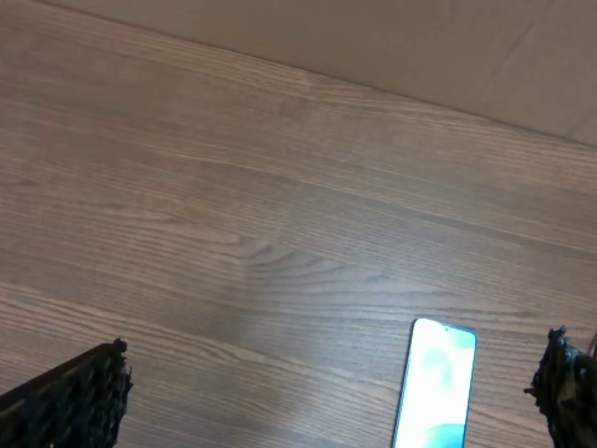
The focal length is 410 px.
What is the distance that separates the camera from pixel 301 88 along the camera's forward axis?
56.1cm

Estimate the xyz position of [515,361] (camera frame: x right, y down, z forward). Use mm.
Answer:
(255, 162, 459)

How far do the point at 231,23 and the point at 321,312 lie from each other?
0.386m

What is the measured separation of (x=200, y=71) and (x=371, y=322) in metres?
0.403

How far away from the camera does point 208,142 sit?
1.745ft

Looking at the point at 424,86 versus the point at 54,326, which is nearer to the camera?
the point at 54,326

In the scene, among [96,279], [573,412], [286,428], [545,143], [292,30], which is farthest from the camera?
[545,143]

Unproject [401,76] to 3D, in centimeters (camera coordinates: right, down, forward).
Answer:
(13.7, -19.7, 53.3)

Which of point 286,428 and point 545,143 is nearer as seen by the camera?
point 286,428

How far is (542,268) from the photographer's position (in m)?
0.493

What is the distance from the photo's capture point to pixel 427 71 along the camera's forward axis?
0.510 meters

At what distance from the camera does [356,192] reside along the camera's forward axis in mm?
517

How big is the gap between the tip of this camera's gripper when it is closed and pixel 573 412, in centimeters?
5.5

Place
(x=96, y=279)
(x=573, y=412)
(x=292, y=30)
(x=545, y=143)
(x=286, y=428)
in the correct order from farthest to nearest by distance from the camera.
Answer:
(x=545, y=143) > (x=292, y=30) > (x=96, y=279) > (x=286, y=428) > (x=573, y=412)

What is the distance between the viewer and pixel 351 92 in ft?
1.842

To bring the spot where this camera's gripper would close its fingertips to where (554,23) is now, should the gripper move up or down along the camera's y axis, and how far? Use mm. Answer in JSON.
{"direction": "up", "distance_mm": 241}

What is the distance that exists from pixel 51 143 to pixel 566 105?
65.4cm

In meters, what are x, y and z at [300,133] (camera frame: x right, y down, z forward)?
(0.003, -0.120, 0.539)

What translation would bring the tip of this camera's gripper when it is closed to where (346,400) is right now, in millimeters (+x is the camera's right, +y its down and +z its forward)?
(49, 160, 347)

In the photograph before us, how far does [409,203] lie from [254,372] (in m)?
0.278

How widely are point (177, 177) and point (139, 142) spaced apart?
7.0 cm

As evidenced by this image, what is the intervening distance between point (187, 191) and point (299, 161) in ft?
0.478

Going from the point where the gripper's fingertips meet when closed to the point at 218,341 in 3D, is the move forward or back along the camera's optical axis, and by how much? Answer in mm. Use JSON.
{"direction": "forward", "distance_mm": 362}

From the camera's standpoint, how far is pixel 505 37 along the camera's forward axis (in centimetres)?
43.2

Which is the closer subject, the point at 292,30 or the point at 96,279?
the point at 96,279

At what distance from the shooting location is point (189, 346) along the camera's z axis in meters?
0.454

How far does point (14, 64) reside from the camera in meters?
0.555
